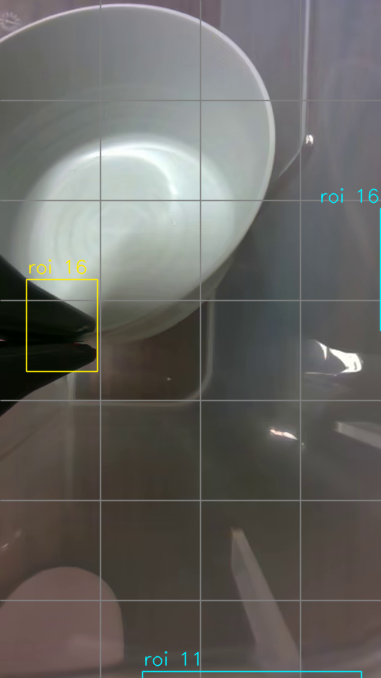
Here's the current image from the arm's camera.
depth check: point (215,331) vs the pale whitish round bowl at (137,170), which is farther point (215,331)
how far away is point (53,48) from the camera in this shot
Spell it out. twelve centimetres
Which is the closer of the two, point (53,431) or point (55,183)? point (55,183)
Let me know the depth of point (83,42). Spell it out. twelve centimetres
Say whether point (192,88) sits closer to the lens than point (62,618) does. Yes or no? yes
